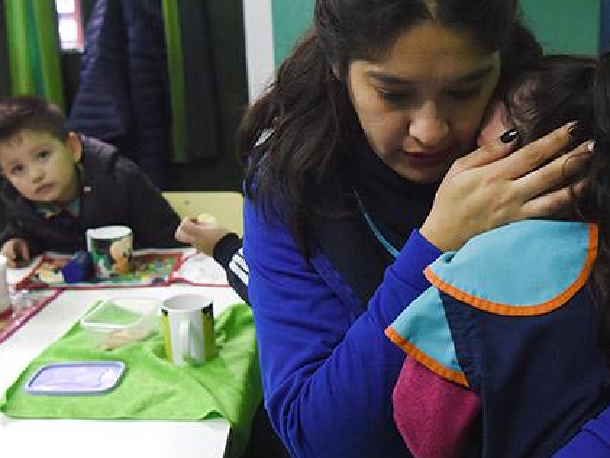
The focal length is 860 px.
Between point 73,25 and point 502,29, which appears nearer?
point 502,29

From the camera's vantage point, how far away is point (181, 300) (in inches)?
61.3

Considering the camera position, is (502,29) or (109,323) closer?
(502,29)

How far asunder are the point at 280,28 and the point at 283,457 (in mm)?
2145

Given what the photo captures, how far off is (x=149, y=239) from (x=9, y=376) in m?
0.90

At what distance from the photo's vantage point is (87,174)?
2435mm

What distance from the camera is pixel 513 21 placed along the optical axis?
105 centimetres

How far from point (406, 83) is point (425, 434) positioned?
1.33 ft

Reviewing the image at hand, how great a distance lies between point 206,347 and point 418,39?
0.75 m

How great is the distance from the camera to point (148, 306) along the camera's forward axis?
1779 millimetres

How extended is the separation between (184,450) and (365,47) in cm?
63

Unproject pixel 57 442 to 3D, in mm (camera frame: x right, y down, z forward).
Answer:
(-358, 312, 1298)

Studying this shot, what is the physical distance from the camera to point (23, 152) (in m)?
2.33

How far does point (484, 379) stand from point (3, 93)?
3.78 metres

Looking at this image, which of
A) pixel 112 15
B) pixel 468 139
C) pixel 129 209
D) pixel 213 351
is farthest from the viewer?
pixel 112 15

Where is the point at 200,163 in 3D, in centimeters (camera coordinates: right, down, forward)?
(-49, -31, 421)

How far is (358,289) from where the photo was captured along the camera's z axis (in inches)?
44.1

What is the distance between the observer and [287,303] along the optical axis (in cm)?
115

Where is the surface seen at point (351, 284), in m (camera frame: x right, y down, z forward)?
(0.06, 0.07, 1.12)

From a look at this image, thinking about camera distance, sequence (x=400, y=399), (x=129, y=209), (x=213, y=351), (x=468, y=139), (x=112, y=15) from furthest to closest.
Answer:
(x=112, y=15) > (x=129, y=209) > (x=213, y=351) > (x=468, y=139) > (x=400, y=399)

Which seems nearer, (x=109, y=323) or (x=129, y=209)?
(x=109, y=323)

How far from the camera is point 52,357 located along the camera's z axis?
157cm

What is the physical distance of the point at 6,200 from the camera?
2.45 meters
